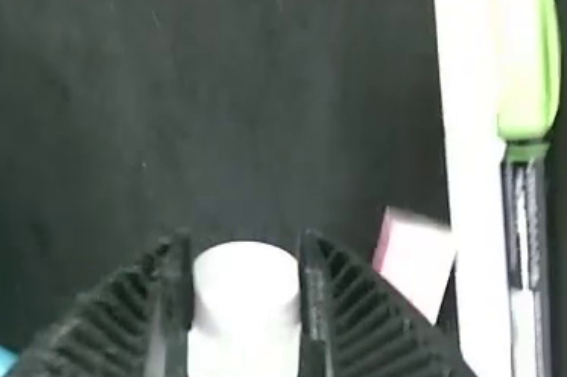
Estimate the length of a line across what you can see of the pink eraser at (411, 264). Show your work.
Actual size ≈ 1.9 cm
Opposite edges: (374, 254), (448, 275)
Apparent size = √((448 − 374)² + (275 − 254)²) = 77 px
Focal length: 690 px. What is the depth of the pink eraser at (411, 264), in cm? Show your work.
Depth = focal length × actual size / apparent size = 690 × 1.9 / 77 = 17.0 cm
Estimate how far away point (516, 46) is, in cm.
16.0
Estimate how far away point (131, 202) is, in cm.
18.0
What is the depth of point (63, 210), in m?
0.182
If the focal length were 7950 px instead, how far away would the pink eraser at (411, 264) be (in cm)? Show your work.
Depth = focal length × actual size / apparent size = 7950 × 1.9 / 77 = 196.2 cm
